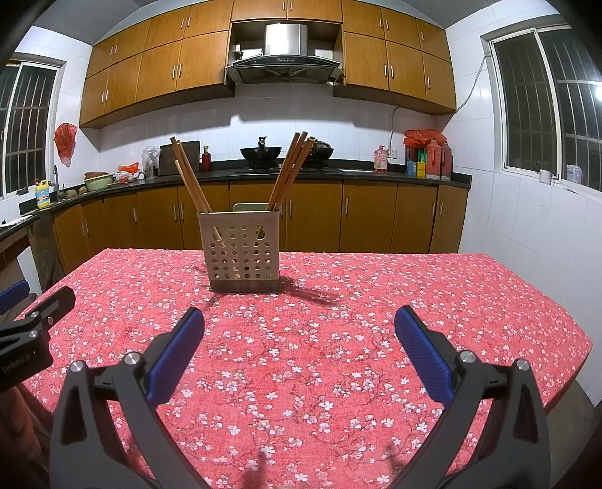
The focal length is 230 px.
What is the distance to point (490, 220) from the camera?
4.468 feet

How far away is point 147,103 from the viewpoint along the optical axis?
4.628ft

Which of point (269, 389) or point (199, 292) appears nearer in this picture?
point (269, 389)

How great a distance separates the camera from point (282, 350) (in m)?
0.272

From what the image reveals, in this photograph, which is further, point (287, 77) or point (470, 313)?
point (287, 77)

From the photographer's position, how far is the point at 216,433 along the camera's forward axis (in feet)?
0.502

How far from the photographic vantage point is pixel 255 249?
374 mm

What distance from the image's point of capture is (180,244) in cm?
156.2

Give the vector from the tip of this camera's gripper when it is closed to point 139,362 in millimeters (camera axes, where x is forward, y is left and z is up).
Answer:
(-70, 58, -5)

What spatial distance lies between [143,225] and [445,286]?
1858 mm

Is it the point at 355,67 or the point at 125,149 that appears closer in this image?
the point at 355,67

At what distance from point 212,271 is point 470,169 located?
6.963 ft

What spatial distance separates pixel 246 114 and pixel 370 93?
3.620ft

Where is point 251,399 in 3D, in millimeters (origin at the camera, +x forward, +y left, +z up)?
(198, 51, -160)

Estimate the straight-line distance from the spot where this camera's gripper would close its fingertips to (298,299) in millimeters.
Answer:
258

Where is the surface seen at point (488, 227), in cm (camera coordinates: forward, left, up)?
(139.2, -150.3, 14.5)

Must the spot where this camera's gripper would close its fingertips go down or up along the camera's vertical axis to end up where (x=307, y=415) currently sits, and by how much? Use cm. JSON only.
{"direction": "down", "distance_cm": 13.1}

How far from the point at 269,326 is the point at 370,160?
6.769 ft

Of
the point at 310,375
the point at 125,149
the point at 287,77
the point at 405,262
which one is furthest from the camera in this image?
the point at 125,149

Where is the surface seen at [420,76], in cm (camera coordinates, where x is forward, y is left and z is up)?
(141.5, -105.2, 148.0)

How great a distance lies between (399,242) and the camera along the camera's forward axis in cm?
171.2

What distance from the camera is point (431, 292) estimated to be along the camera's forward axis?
0.398 meters

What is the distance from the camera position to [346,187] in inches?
60.23

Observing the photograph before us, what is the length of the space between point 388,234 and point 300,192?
0.748m

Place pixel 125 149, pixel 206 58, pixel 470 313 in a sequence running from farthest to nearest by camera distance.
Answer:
pixel 125 149, pixel 206 58, pixel 470 313

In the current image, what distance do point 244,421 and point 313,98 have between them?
7.276 feet

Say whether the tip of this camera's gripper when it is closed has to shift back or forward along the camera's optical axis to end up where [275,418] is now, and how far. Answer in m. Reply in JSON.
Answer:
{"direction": "forward", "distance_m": 0.049}
